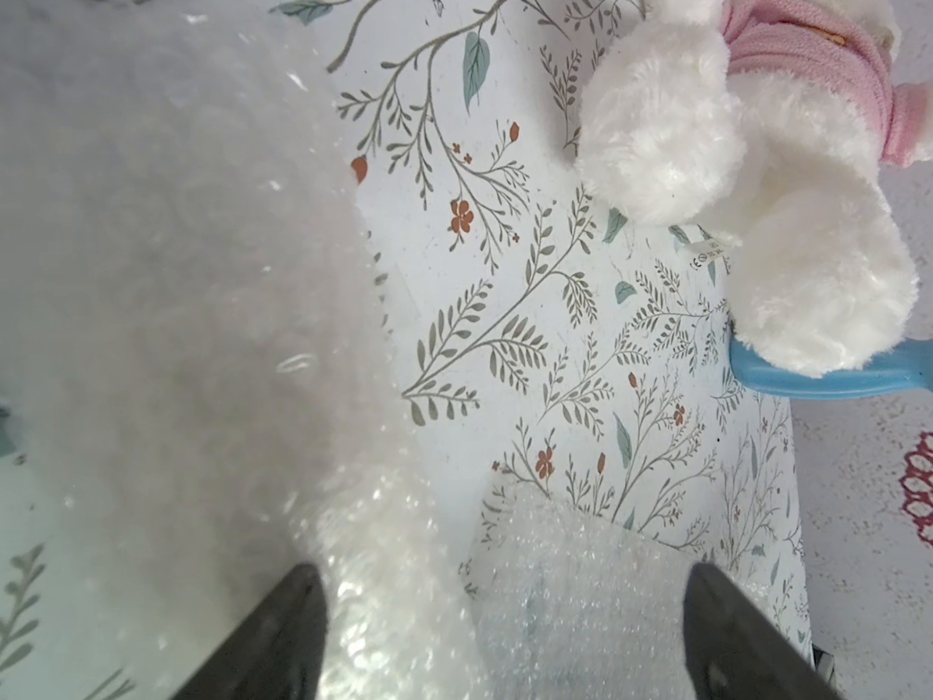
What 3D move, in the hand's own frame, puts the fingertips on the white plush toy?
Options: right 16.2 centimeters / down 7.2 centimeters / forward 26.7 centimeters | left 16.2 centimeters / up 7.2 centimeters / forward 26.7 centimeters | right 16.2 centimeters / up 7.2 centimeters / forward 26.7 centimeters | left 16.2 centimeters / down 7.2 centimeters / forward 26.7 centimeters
right 16.2 centimeters / up 7.2 centimeters / forward 26.7 centimeters
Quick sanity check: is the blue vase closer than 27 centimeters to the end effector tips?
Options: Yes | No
No
